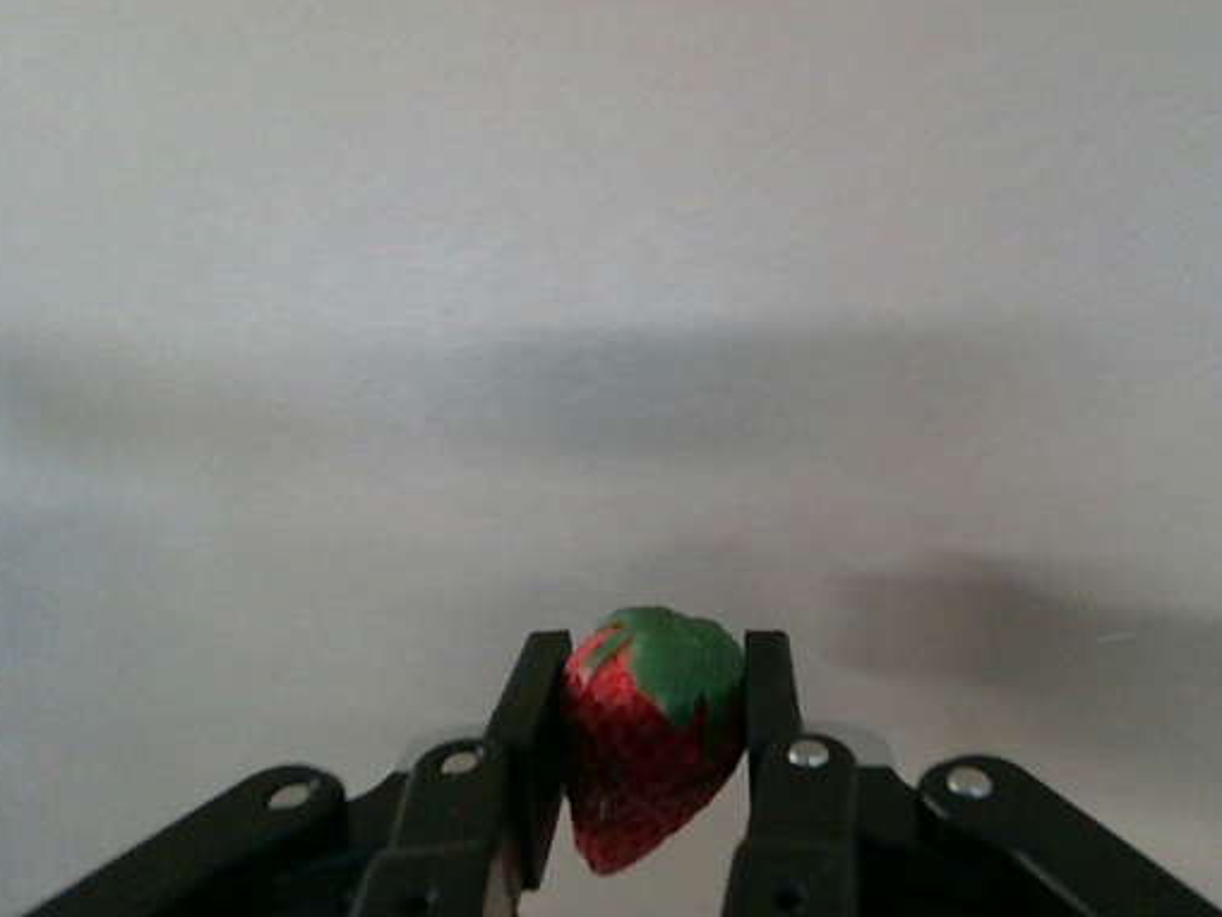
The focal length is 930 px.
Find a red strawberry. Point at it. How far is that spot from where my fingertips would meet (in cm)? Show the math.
Where the fingertips would meet: at (657, 682), depth: about 16.4 cm
Red strawberry: at (647, 750), depth: about 13.4 cm
Ahead = object depth - fingertip depth = 13.4 - 16.4 = -3.0 cm
Right of the fingertips: about 0.0 cm
Down from the fingertips: about -0.1 cm
Distance = sqrt(ahead^2 + right^2 + down^2) = sqrt((-3.0)^2 + 0.0^2 + (-0.1)^2) = 3.0 cm
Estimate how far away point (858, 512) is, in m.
0.208
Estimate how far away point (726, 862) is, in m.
0.222
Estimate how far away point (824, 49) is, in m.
0.207
